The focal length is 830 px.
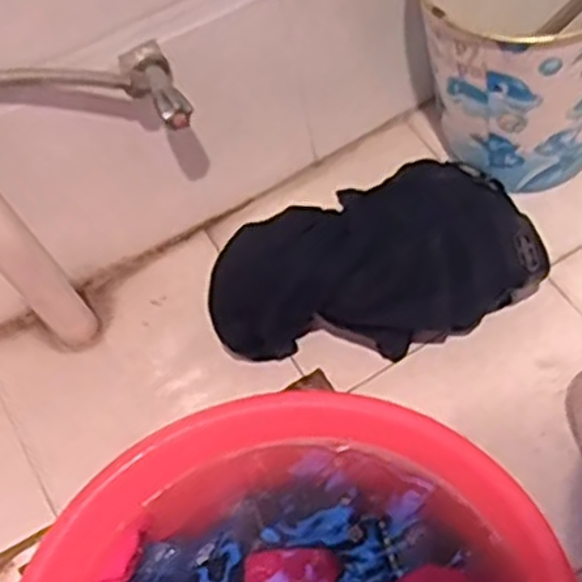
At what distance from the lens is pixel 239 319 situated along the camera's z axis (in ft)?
2.959

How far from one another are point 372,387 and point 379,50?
0.422 meters

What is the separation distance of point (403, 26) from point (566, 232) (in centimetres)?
31.7

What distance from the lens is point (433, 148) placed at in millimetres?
1117

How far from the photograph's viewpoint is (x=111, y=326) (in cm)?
104.6

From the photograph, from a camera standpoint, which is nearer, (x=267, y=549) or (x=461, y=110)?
(x=267, y=549)

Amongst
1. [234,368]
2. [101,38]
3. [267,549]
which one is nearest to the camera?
[267,549]

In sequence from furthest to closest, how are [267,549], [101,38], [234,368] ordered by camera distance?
[234,368] > [101,38] > [267,549]

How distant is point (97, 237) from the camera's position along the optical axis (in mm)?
1030

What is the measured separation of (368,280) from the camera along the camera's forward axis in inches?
34.36

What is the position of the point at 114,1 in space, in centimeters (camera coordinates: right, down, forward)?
(-16.2, -26.9, 84.8)

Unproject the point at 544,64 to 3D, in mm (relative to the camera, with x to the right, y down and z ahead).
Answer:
(263, -232, 861)

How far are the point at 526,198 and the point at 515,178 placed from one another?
1.17 inches

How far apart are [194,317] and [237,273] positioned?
164mm

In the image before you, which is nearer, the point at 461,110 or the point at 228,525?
the point at 228,525

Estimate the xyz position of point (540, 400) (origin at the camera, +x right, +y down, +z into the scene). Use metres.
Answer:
(0.279, 0.122, 0.897)

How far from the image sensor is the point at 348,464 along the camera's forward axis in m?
0.764

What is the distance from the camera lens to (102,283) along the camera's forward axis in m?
1.081

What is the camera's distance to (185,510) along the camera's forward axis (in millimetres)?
775

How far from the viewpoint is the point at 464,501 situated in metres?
0.724

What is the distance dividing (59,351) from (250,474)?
1.172ft

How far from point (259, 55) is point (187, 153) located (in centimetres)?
13.9
